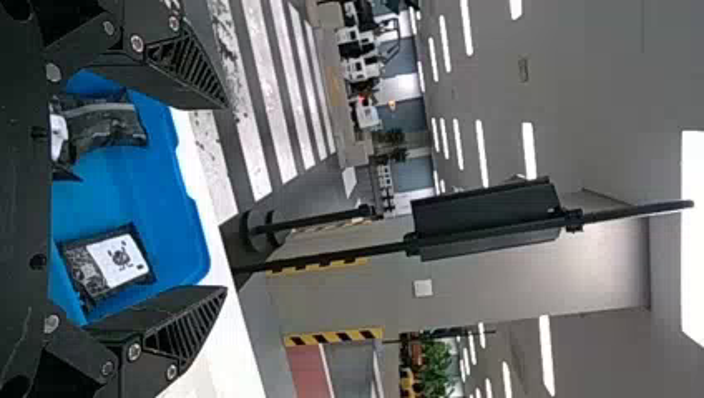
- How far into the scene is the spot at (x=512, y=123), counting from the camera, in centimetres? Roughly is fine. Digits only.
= 480
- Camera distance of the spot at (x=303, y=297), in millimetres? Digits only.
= 2758
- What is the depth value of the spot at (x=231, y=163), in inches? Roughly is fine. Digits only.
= 99
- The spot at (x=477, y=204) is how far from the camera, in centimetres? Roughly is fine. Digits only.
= 181
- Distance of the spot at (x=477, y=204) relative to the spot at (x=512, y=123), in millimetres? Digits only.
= 3514
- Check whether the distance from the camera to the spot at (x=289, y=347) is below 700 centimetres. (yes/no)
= Yes.
